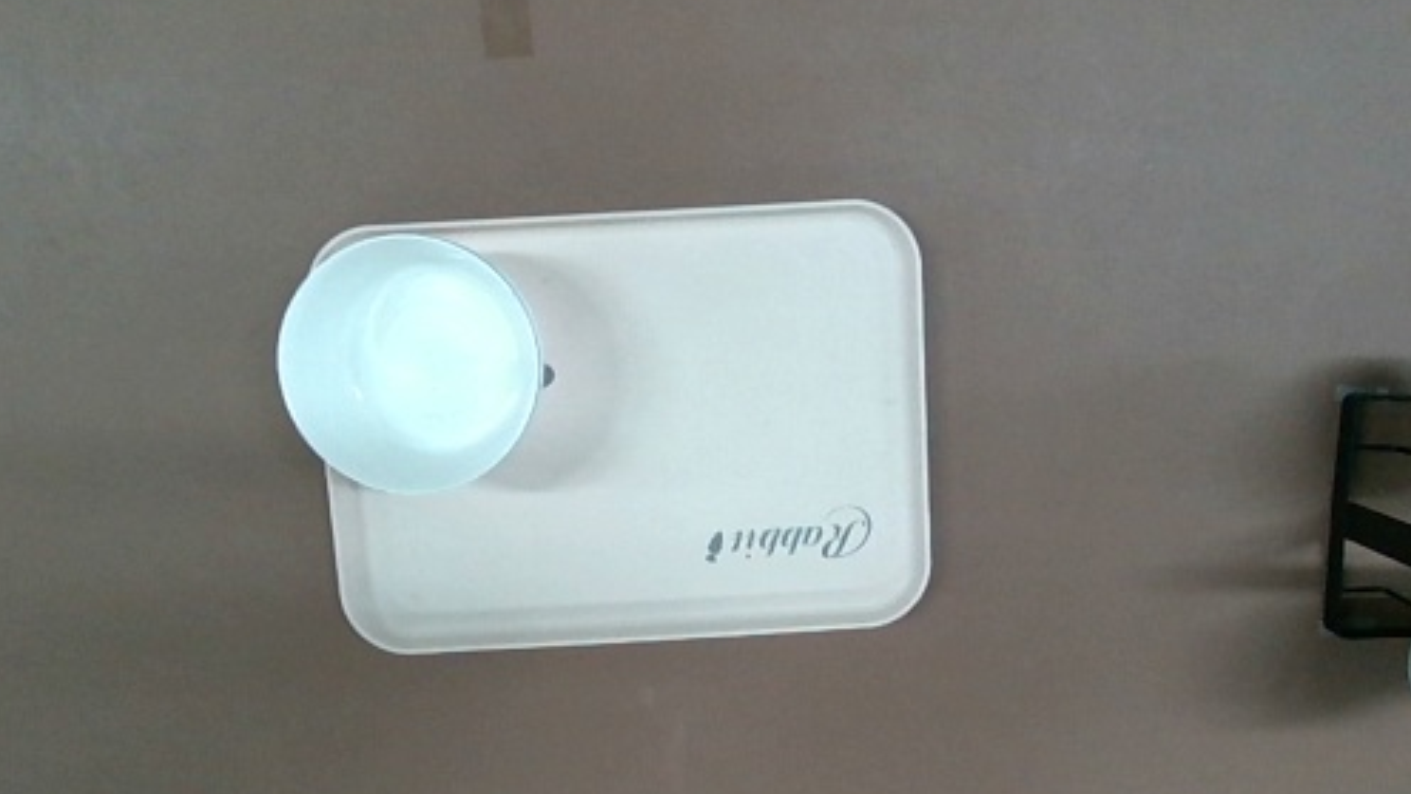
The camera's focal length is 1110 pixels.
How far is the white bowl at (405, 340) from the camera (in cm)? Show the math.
Actual size ≈ 11.8 cm
Opposite edges: (280, 362), (541, 362)
Size in pixels = 541 − 280 = 261 px
Depth = focal length × actual size / size in pixels = 1110 × 11.8 / 261 = 50.2 cm
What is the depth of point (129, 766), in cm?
59.1
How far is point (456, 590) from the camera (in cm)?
57.9
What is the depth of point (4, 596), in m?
0.58
